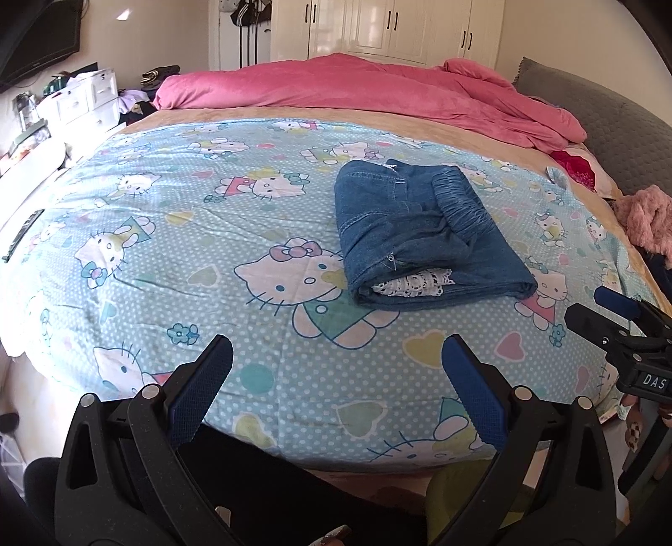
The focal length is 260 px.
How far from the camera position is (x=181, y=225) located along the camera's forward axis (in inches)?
9.67

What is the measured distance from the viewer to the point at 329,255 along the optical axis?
0.23 meters

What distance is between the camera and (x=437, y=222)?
0.658 feet

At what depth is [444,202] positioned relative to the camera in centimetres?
21.6

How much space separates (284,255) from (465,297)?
162mm

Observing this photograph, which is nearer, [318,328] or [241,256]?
[318,328]

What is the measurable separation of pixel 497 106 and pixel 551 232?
0.89 m

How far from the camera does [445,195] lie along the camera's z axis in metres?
0.22

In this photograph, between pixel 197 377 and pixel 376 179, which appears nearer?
pixel 197 377

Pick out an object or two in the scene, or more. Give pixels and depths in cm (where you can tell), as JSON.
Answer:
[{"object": "Hello Kitty sheet", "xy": [209, 251], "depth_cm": 22.3}, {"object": "pink duvet", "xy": [357, 92], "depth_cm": 64.9}, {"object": "grey headboard", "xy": [588, 117]}]

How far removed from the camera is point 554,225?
31.7 cm

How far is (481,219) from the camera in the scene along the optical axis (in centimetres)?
18.8

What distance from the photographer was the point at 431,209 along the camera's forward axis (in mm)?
227

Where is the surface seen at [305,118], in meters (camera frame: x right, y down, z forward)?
(-0.070, -0.356, 0.544)

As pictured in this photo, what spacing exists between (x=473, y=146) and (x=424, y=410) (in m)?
0.67

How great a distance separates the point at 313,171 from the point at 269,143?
5.48 inches

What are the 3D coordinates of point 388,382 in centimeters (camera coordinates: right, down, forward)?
(3.5, 7.7, 15.9)

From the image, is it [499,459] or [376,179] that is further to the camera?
[376,179]
